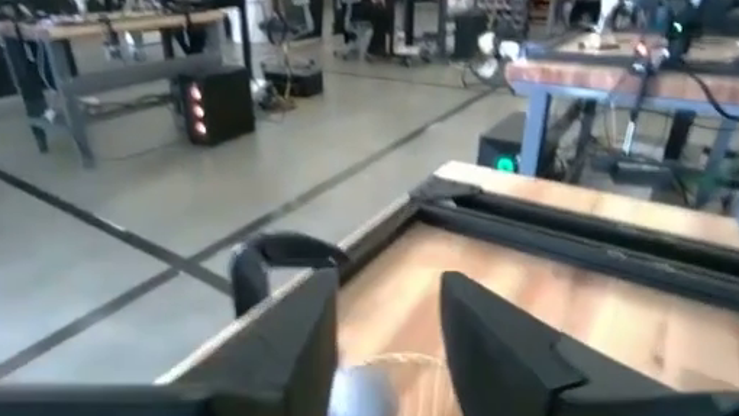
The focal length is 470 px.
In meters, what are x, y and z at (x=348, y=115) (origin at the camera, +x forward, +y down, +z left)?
(3.599, -0.707, 0.165)

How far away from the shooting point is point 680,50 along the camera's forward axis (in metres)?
1.186

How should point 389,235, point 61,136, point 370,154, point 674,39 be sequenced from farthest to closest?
point 61,136 > point 370,154 > point 674,39 > point 389,235

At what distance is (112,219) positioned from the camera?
2.131m

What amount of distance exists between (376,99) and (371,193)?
5.965ft

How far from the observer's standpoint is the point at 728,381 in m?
0.302

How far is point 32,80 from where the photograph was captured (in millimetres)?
2787

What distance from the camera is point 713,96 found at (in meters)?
1.104

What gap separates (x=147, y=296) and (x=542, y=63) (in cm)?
147.8

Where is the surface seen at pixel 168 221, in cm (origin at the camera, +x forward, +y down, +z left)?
(211.7, 6.0, 92.0)

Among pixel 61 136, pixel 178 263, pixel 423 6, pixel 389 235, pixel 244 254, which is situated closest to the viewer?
pixel 244 254

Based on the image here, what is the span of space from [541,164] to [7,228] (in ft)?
7.433

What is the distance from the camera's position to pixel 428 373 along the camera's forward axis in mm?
310

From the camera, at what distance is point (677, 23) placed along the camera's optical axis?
1178mm

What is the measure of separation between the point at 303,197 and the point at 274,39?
2.197 metres

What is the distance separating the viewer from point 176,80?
9.525ft

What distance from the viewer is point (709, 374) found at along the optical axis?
0.308 metres

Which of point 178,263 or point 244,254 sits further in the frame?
point 178,263

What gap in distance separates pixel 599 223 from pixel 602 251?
0.141 ft

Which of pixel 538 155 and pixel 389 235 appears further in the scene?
pixel 538 155

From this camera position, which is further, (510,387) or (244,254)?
(244,254)

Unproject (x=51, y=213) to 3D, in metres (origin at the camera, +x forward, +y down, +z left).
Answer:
(2.178, 0.028, 1.520)

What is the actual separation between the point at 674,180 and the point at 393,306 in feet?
6.942
